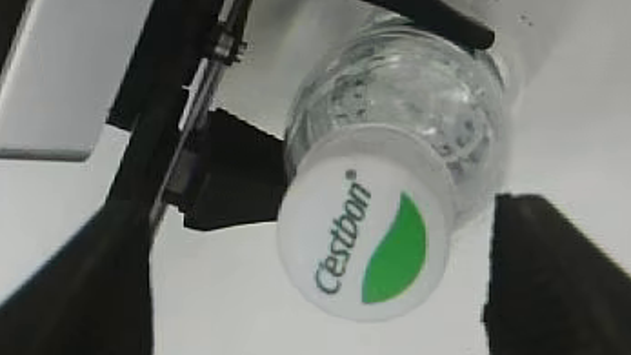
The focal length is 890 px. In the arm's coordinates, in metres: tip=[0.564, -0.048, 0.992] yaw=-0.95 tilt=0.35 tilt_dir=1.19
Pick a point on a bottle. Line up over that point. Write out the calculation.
Bottle: at (410, 104)
Spot straight below the gripper: (360, 194)
Error right in the image ≈ 0.003 m
Error up in the image ≈ 0.006 m
Image right, in the arm's axes = (cos(yaw), sin(yaw)) = (cos(-0.95), sin(-0.95)) = (0.582, -0.813)
Image up, in the arm's axes = (-sin(yaw), cos(yaw)) = (0.813, 0.582)
Move = error right · image right + error up · image up = 0.003 · (0.582, -0.813) + 0.006 · (0.813, 0.582) = (0.007, 0.001) m
Target = tip + move = (0.564, -0.048) + (0.007, 0.001) = (0.571, -0.047) m
Distance to move = √(0.007² + 0.001²) = 0.007 m
Lined up already (within 0.02 m)? 0.007 < 0.02, so yes
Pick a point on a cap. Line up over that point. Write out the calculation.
Cap: at (364, 239)
Spot straight below the gripper: (360, 194)
Error right in the image ≈ 0.001 m
Error up in the image ≈ -0.008 m
Image right, in the arm's axes = (cos(yaw), sin(yaw)) = (cos(-0.95), sin(-0.95)) = (0.582, -0.813)
Image up, in the arm's axes = (-sin(yaw), cos(yaw)) = (0.813, 0.582)
Move = error right · image right + error up · image up = 0.001 · (0.582, -0.813) + (-0.008) · (0.813, 0.582) = (-0.006, -0.005) m
Target = tip + move = (0.564, -0.048) + (-0.006, -0.005) = (0.558, -0.053) m
Distance to move = √((-0.006)² + (-0.005)²) = 0.008 m
Lined up already (within 0.02 m)? 0.008 < 0.02, so yes
